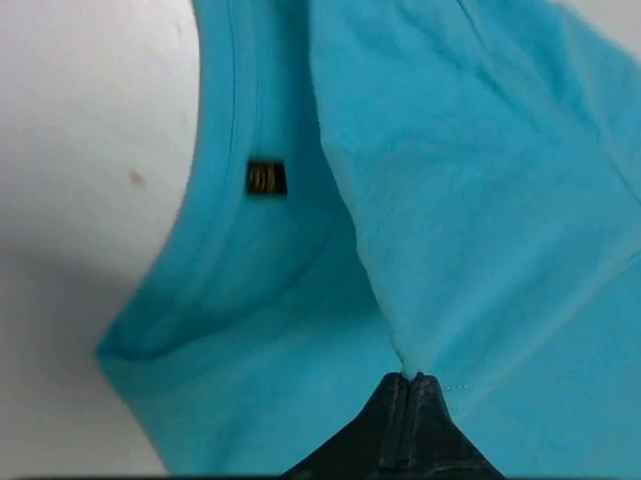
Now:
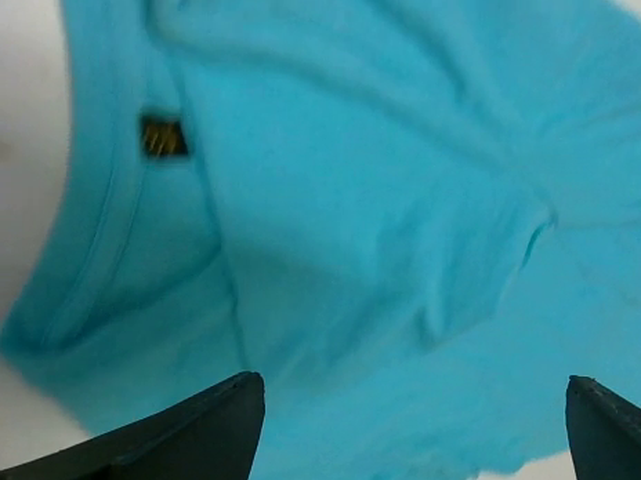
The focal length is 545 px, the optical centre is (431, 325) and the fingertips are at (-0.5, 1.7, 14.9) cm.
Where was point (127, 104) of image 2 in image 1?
[240, 147]
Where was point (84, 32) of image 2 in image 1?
[214, 86]
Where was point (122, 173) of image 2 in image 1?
[227, 205]
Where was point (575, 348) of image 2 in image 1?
[609, 407]
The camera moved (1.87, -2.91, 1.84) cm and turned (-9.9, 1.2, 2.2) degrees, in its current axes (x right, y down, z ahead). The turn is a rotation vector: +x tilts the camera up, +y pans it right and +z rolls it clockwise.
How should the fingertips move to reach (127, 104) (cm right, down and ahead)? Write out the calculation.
In image 1: (240, 147)
Lens distortion: small
Without the rotation = (240, 147) rotated by (9.9, -1.2, -2.2) degrees = (203, 42)
Shift in x = 203 − 127 = 76 px
Pixels from centre = 203 − 431 = -228 px
Depth = (focal length × move right − pixels from centre × move ahead) / shift = (545 × 1.87 − (-228) × 1.84) / 76 = (1019.15 − (-419.52)) / 76 = 1438.67 / 76 = 18.9 cm
Right of the camera ≈ -10.7 cm
Down from the camera ≈ -7.8 cm
Offset = (right, down, depth) − fingertips = (-10.7, -7.8, 18.9) − (-0.5, 1.7, 14.9) = (-10.2, -9.5, 4.0) cm
Would the fingertips close on that exact spot? no
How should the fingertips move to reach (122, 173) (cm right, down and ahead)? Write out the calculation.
In image 1: (227, 205)
Lens distortion: small
Without the rotation = (227, 205) rotated by (9.9, -1.2, -2.2) degrees = (196, 109)
Shift in x = 196 − 122 = 74 px
Pixels from centre = 196 − 431 = -235 px
Depth = (focal length × move right − pixels from centre × move ahead) / shift = (545 × 1.87 − (-235) × 1.84) / 74 = (1019.15 − (-432.4)) / 74 = 1451.55 / 74 = 19.6 cm
Right of the camera ≈ -11.3 cm
Down from the camera ≈ -5.6 cm
Offset = (right, down, depth) − fingertips = (-11.3, -5.6, 19.6) − (-0.5, 1.7, 14.9) = (-10.8, -7.3, 4.7) cm
Would the fingertips close on that exact spot? no
